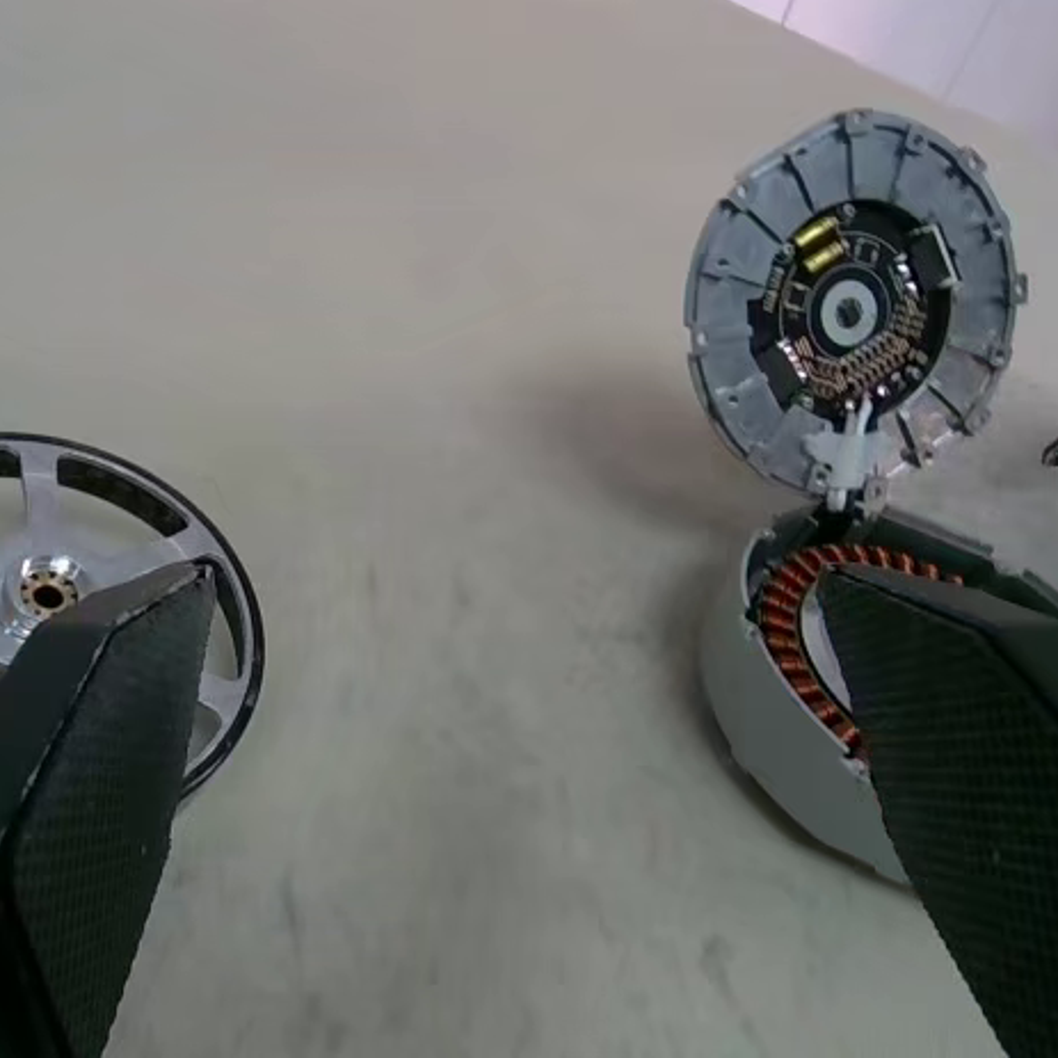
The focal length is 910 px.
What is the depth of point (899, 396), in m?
0.206
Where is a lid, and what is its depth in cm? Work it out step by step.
Pixel: (855, 291)
Opposite edges: (707, 406), (999, 207)
Size in pixels = √((999 − 707)² + (406 − 207)²) = 353 px
True size ≈ 8.0 cm
Depth = focal length × true size / size in pixels = 910 × 8.0 / 353 = 20.6 cm
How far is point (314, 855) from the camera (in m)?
0.156
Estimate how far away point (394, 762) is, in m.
0.172
